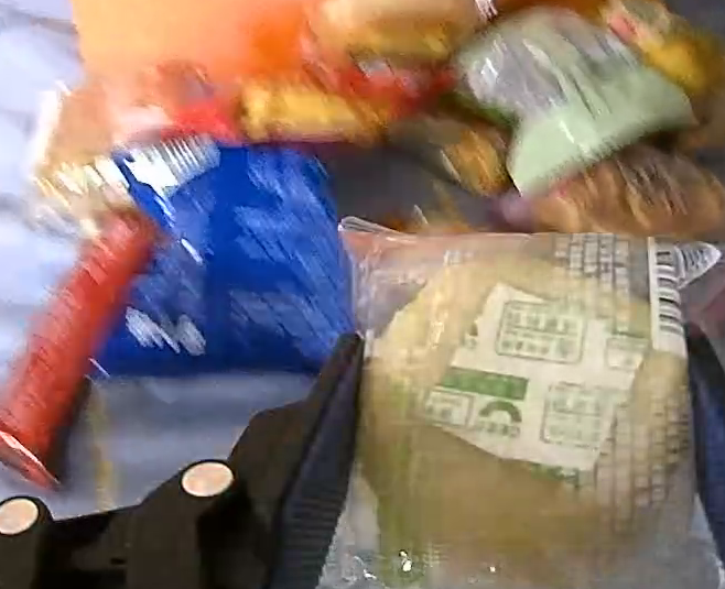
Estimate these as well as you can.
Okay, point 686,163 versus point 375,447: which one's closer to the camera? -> point 375,447
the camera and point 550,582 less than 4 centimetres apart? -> no
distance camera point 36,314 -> 25.5 centimetres
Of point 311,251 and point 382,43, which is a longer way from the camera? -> point 382,43
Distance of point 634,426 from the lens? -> 9.5 centimetres
